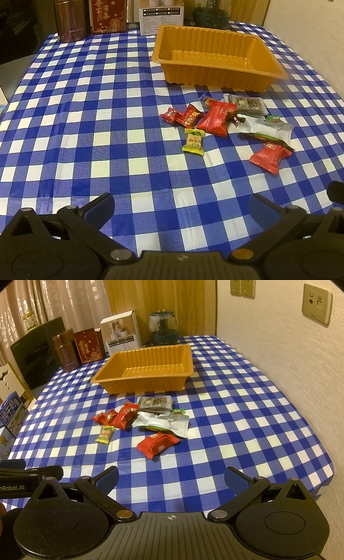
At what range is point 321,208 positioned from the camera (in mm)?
247

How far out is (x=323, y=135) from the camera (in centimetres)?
35.1

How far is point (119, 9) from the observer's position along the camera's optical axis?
527 millimetres

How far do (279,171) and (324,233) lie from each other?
259 millimetres

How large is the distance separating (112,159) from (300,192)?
11.43 inches

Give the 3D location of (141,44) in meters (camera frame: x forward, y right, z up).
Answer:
(0.541, -0.088, 0.270)

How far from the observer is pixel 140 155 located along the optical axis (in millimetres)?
302

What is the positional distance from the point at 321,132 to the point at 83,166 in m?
0.452

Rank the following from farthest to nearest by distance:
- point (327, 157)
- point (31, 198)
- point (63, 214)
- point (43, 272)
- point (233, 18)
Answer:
point (233, 18) > point (327, 157) > point (31, 198) > point (63, 214) > point (43, 272)

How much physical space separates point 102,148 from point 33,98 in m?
0.232

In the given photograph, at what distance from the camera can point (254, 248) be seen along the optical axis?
0.060 meters

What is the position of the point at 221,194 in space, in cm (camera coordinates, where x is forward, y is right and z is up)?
(26.7, 6.6, -7.3)

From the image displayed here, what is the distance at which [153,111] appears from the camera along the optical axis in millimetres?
366

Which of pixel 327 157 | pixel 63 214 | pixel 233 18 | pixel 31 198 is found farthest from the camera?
pixel 233 18

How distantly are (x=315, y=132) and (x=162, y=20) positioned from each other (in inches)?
20.32

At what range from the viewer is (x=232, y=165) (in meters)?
0.297

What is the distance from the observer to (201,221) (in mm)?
243

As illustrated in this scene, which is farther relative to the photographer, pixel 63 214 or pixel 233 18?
pixel 233 18

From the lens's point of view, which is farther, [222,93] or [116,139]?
[222,93]

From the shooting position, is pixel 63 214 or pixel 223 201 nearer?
pixel 63 214

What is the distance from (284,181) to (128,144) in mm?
247

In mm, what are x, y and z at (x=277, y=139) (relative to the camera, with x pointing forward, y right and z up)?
(310, 174, 2)

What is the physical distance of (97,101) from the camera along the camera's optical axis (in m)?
0.373
